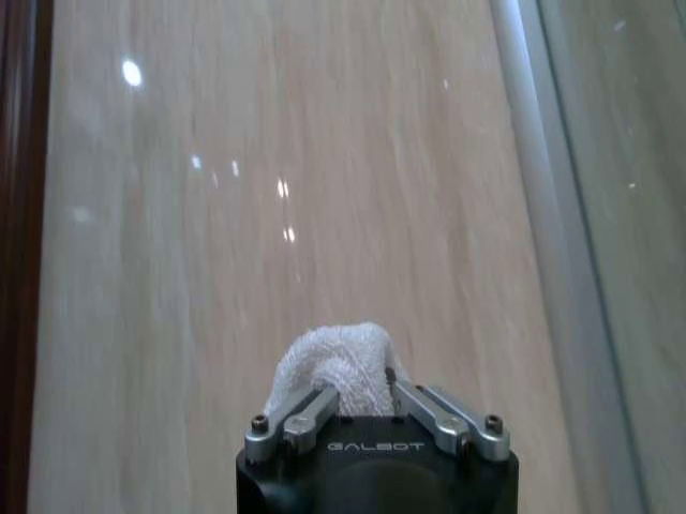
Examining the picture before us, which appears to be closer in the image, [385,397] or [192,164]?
[385,397]

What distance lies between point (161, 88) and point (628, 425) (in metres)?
0.493

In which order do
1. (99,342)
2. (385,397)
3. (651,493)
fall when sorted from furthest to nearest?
1. (99,342)
2. (651,493)
3. (385,397)

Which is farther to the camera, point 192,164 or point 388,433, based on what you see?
point 192,164

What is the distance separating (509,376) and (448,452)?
22.6 cm

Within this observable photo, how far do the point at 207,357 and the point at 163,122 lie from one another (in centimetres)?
19.1

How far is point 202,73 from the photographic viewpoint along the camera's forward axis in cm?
37.4

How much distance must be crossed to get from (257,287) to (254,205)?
2.48 inches

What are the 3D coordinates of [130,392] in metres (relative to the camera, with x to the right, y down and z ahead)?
(-0.195, 0.088, 0.313)

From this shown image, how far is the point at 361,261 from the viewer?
0.338 metres

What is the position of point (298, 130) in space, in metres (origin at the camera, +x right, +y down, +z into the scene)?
(-0.049, -0.104, 0.363)

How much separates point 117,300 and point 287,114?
215 mm

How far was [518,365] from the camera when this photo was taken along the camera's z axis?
321 mm

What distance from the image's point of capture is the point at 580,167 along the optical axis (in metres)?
0.316

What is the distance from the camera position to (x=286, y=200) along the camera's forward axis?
0.349 meters

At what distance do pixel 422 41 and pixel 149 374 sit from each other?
0.378m

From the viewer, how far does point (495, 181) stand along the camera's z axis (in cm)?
35.5

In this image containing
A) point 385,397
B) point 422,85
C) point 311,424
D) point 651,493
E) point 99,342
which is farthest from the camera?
point 422,85

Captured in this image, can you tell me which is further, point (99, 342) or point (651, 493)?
point (99, 342)

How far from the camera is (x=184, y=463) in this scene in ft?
0.995

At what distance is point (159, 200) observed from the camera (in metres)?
0.347

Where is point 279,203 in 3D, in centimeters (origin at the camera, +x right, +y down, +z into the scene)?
(-6.6, -4.4, 34.8)

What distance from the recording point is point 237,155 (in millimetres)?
357
